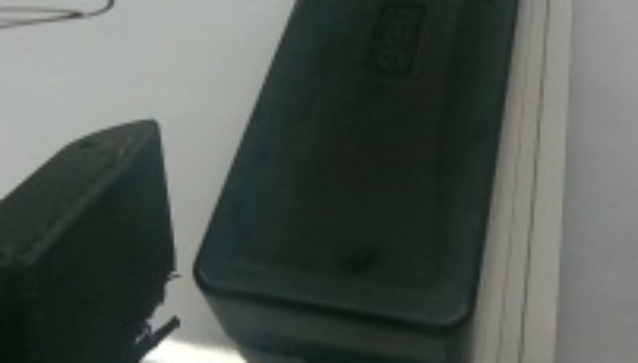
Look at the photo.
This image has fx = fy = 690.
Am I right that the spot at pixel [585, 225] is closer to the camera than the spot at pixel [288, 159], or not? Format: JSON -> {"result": false}
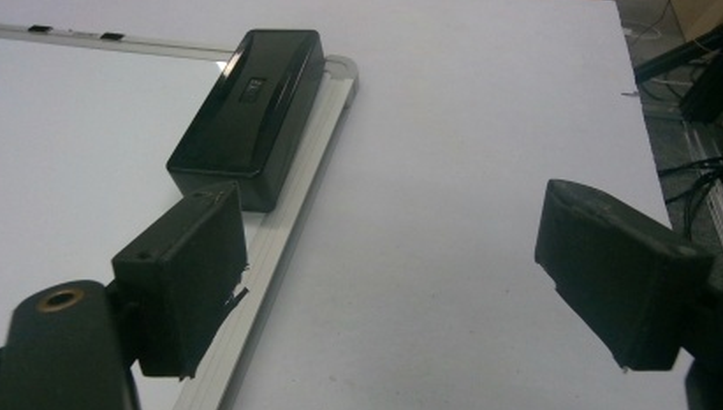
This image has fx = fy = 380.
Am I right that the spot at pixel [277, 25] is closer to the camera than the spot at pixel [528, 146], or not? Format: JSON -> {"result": false}
